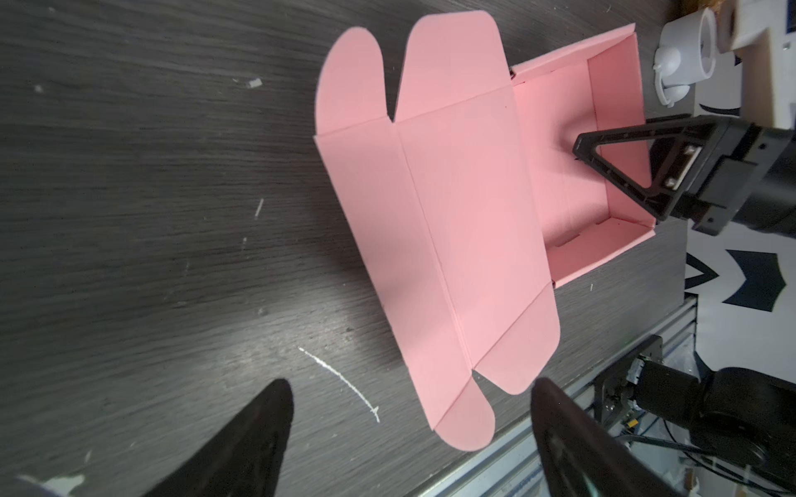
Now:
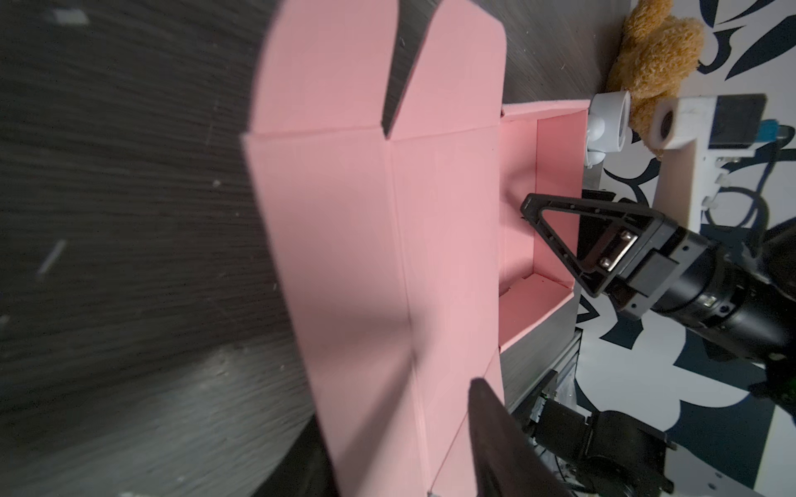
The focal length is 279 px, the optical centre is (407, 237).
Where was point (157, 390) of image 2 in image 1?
[308, 290]
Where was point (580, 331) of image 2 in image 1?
[693, 296]
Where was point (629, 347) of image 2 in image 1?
[768, 309]
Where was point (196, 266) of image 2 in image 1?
[319, 215]
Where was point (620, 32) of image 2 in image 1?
out of view
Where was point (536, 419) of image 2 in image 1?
[634, 380]
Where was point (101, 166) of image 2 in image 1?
[271, 159]
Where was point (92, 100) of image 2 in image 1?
[265, 125]
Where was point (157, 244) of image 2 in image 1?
[299, 202]
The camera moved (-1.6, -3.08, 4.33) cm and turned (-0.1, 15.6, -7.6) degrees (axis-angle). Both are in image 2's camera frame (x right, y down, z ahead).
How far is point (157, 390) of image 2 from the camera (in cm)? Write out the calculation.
Same point in image 1: (308, 290)
Lens distortion: small, but non-square pixels can throw off triangulation
Depth ≈ 9.3 cm
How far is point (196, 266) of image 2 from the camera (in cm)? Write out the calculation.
Same point in image 1: (319, 215)
Lens distortion: small
With the camera's turn undone = (319, 215) rotated by (0.1, -15.6, 7.6) degrees = (230, 193)
Shift in y = 193 − 266 = -73 px
Pixels from centre = 193 − 237 = -44 px
Depth = (focal length × move down − pixels from centre × move ahead) / shift = (279 × (-3.08) − (-44) × 4.33) / (-73) = (-859.32 − (-190.52)) / (-73) = -668.8 / (-73) = 9.2 cm
